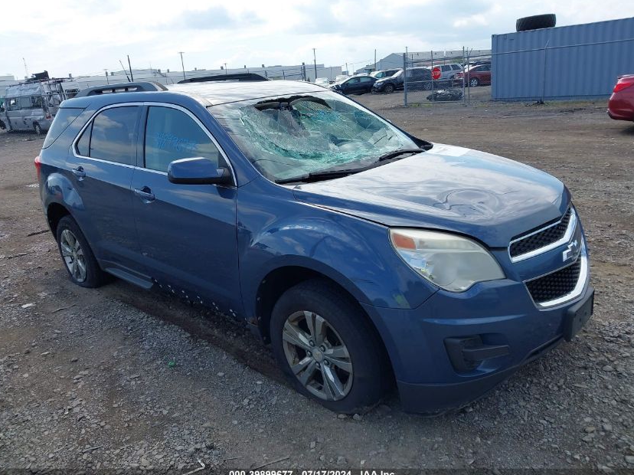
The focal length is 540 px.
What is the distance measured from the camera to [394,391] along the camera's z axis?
3183 mm

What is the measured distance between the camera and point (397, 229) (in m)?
2.60

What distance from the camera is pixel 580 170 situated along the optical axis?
8.10m

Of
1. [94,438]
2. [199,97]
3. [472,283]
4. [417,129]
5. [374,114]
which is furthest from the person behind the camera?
[417,129]

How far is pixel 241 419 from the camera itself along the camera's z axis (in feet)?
10.1

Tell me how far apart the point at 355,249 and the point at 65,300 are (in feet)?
11.5

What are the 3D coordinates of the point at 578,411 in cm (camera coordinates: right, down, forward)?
(139, 92, 285)

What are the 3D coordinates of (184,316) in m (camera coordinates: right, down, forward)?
(-1.09, 0.66, 4.45)

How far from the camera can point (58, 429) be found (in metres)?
3.16

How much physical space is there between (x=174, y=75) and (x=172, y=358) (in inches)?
2245

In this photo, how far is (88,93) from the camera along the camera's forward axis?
5054mm

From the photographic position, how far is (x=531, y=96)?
21.0 meters

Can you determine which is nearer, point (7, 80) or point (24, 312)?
point (24, 312)

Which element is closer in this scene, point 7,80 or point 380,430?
point 380,430

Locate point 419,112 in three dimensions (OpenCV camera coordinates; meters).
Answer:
(4.01, -4.92, 21.18)

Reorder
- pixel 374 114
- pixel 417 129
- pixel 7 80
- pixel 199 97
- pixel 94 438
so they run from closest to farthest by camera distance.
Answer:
pixel 94 438, pixel 199 97, pixel 374 114, pixel 417 129, pixel 7 80

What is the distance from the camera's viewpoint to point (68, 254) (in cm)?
531

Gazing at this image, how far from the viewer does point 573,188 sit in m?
7.09

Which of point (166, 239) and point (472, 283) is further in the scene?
point (166, 239)

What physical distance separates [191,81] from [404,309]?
139 inches

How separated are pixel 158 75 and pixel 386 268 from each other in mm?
47905

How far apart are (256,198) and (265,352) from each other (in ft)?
3.98

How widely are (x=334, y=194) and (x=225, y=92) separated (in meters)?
1.48
